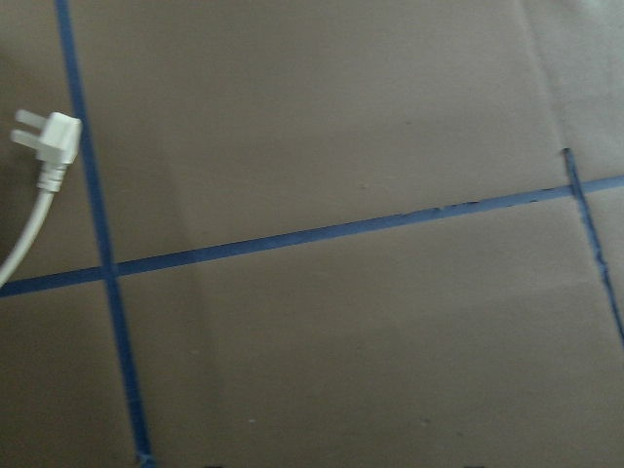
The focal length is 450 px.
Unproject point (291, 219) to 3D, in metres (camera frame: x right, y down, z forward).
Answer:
(-0.017, -0.013, 0.354)

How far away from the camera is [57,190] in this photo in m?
0.33

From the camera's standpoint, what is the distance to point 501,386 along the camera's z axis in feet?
1.18

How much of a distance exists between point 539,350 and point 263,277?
0.23 meters

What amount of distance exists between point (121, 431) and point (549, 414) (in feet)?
1.06

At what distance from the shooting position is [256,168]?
1.170ft

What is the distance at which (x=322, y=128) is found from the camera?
0.37m

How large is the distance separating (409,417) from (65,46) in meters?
0.39

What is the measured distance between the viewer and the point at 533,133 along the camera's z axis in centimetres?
40.6

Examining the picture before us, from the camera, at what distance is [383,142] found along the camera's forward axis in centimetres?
37.9

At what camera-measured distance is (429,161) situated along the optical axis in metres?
0.38

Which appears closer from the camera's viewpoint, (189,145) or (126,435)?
(126,435)

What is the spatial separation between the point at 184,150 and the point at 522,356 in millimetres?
314

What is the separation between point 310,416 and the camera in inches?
13.02

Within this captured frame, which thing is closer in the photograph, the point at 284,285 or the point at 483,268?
the point at 284,285

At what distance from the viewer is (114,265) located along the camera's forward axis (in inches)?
12.85

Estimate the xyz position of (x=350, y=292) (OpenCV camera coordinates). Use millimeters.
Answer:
(29, 44, 352)

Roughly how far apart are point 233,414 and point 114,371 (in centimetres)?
8.8

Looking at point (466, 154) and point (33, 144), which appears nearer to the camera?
point (33, 144)

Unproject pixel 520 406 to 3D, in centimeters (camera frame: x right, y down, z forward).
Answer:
(16.5, 13.5, 35.9)

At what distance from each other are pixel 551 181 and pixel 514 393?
0.608 feet
